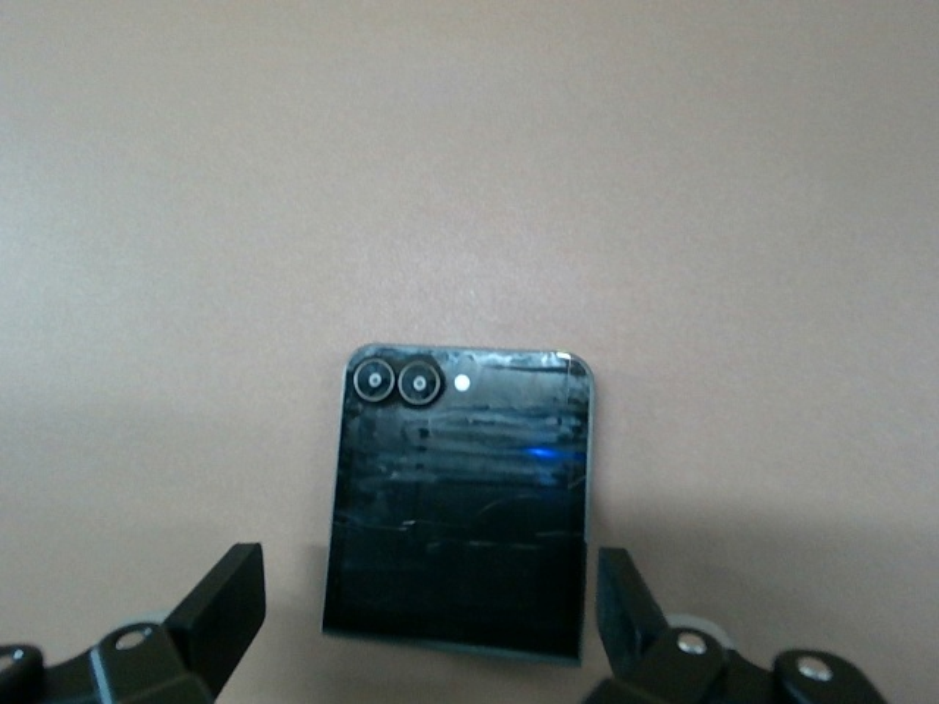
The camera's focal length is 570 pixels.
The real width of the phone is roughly 3 inches.
